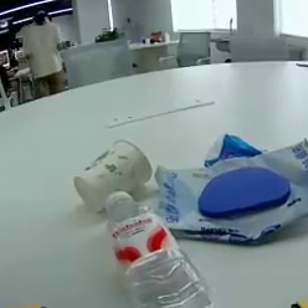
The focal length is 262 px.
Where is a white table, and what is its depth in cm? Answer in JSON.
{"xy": [12, 221], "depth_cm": 32.0}
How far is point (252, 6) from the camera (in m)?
2.482
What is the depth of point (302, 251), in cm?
24.7
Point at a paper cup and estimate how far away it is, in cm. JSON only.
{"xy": [109, 173], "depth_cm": 30.4}
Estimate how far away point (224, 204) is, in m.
0.294
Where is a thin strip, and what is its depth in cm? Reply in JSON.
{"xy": [158, 114], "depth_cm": 61.2}
